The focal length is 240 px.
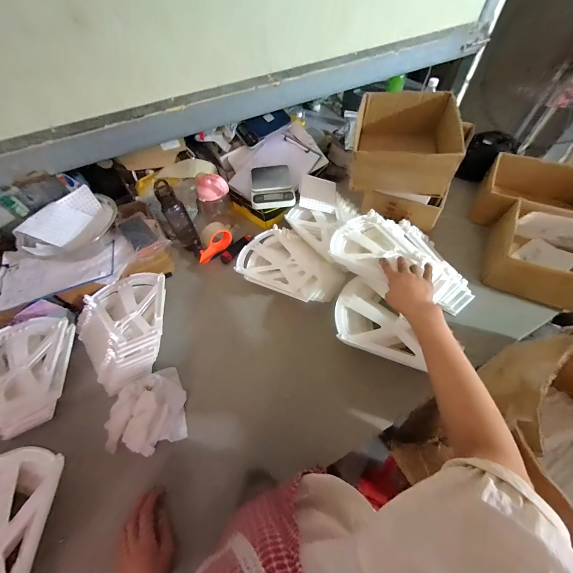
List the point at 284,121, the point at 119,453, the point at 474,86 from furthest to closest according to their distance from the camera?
the point at 474,86 → the point at 284,121 → the point at 119,453

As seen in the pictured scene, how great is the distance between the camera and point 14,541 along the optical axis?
429 millimetres

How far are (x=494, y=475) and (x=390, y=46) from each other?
1234mm

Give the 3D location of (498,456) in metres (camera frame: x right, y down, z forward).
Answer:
(0.271, 0.217, 0.310)

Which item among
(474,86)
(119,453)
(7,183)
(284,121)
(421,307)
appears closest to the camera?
(421,307)

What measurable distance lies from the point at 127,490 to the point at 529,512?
665mm

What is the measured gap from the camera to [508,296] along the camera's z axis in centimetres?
65.7

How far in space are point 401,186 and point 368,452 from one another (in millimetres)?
663

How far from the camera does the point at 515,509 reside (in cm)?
22.5

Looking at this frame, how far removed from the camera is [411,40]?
2.939ft

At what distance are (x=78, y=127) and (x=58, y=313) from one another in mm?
546

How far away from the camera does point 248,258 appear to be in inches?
29.19

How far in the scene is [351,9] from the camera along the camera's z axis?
766mm

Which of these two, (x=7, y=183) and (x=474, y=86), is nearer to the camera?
(x=7, y=183)

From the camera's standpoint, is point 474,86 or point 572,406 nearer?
point 572,406

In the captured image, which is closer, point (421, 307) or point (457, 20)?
point (421, 307)

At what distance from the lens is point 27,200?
2.455 feet

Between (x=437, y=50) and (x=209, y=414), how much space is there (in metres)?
1.524

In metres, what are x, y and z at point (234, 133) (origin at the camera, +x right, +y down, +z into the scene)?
(-0.201, -0.594, 0.944)

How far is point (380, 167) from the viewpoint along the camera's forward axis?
64.6 centimetres

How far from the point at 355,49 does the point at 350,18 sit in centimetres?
8.0

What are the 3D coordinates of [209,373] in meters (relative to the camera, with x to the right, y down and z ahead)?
(-0.197, 0.223, 0.622)

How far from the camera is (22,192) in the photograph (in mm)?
733
